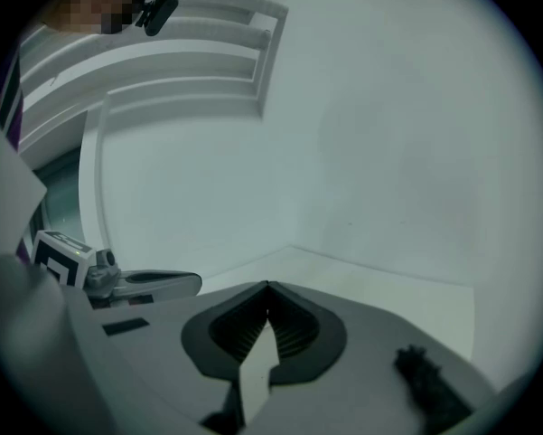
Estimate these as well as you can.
### The point at [293, 219] farther than the point at [366, 134] by?
0.407 m

### Say which is nearer to the lens: the point at [380, 173] or the point at [178, 260].
The point at [380, 173]

### If you measured straight from the point at [242, 166] to the point at [366, 134] with a ruler, what would you get?
0.571 m

### Find the real distance, not the image one, between the point at [380, 173] and the point at [293, 219].
0.465 m

### Measure the straight-line distance from the point at [178, 260] to the point at [241, 241].
0.317 m

### Which is closest to the camera between the point at [242, 166] and the point at [303, 266]?
The point at [303, 266]

